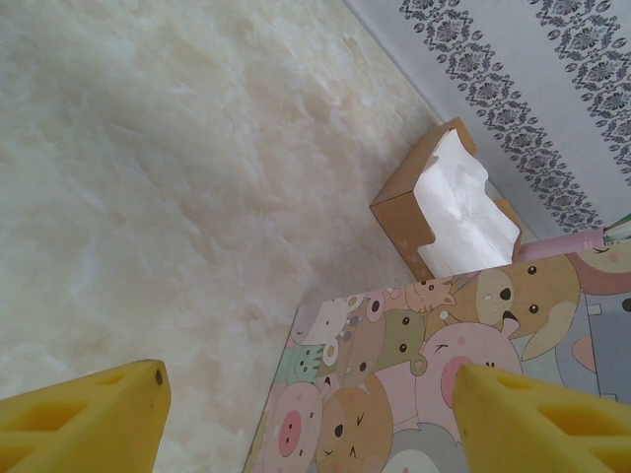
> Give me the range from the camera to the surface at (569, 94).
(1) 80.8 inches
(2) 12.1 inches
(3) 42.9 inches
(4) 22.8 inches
4
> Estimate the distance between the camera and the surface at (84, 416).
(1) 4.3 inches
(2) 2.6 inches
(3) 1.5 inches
2
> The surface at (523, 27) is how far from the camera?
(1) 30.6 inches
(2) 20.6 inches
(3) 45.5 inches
2
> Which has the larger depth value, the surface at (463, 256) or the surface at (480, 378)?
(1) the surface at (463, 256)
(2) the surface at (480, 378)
1
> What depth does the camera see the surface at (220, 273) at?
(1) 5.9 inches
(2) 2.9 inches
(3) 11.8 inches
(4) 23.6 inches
3
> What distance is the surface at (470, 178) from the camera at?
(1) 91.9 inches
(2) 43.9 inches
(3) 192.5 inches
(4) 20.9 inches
4
